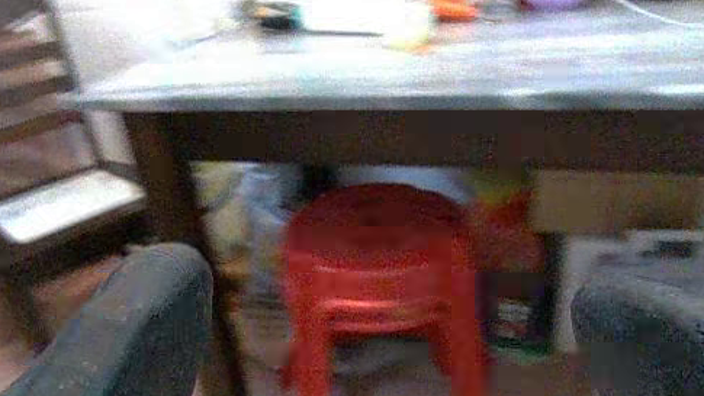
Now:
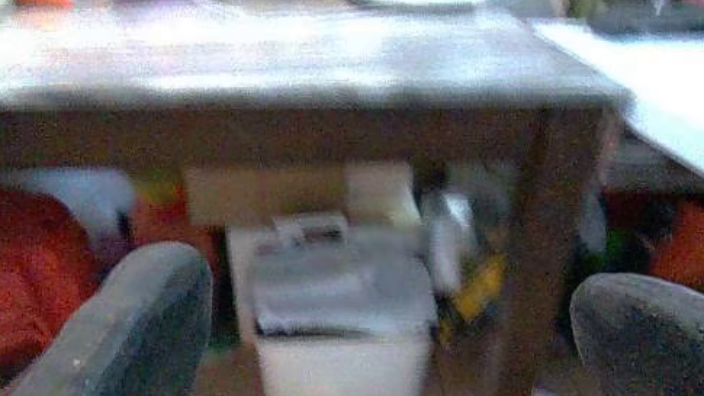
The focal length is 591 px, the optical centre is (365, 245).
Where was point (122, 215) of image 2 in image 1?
hidden
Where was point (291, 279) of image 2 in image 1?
hidden
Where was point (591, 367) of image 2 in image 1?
on the gripper
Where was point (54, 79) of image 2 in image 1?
[559, 84]
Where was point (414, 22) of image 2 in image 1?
out of view
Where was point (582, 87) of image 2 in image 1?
out of view
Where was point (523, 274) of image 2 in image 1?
out of view
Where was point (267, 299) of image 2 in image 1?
hidden
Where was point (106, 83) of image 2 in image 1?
[615, 88]
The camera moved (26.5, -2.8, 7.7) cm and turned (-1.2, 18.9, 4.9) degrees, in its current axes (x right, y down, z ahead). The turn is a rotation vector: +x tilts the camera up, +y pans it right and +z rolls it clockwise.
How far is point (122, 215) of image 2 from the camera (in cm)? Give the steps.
Match in image 1: hidden, so can't triangulate
Depth by eye ≈ 126.2 cm
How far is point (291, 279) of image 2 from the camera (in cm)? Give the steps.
Match in image 1: hidden, so can't triangulate
Depth by eye ≈ 103.5 cm
